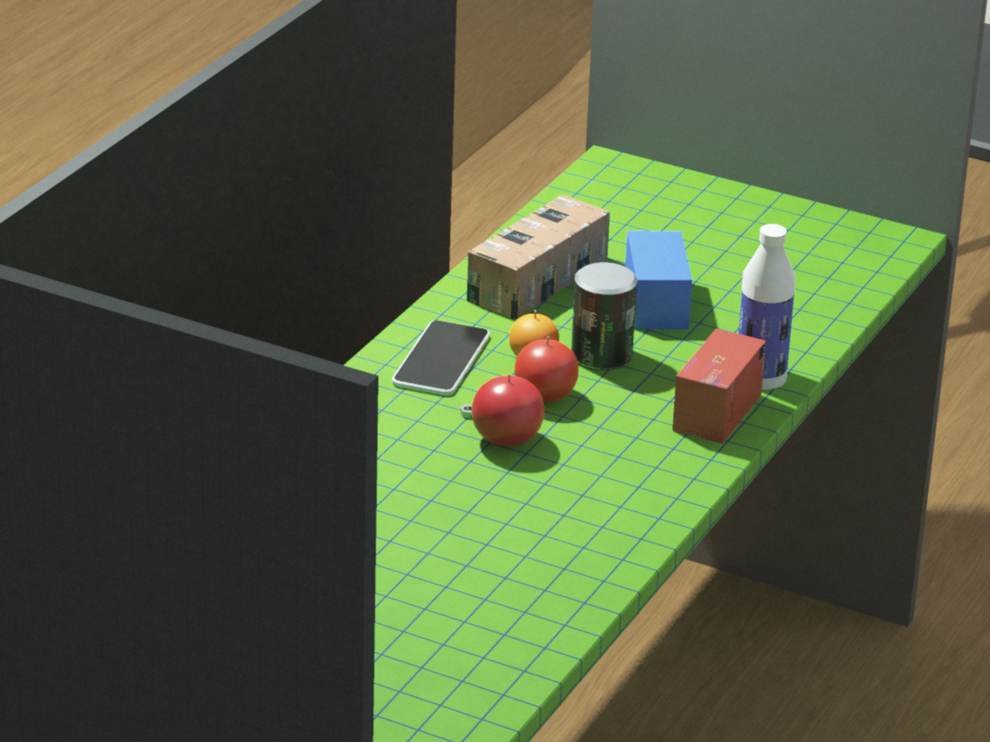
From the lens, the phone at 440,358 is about 12.3 ft away.
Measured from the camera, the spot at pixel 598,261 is 13.0 ft away.
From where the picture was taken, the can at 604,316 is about 12.2 ft away.
